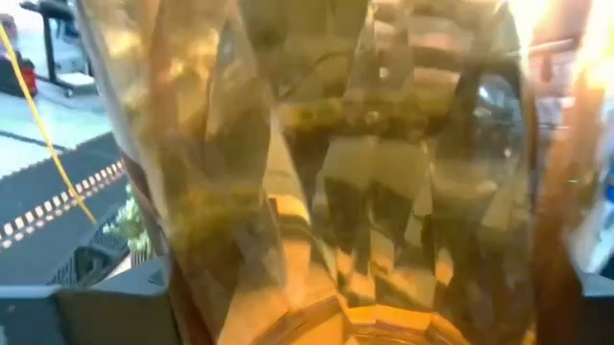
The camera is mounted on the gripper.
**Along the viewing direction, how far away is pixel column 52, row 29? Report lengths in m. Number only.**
3.88

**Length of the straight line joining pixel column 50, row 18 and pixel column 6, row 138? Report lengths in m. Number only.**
2.04

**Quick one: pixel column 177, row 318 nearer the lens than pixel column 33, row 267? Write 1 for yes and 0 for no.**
1

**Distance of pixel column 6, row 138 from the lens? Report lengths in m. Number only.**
2.63

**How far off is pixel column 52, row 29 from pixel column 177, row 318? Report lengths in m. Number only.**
5.34

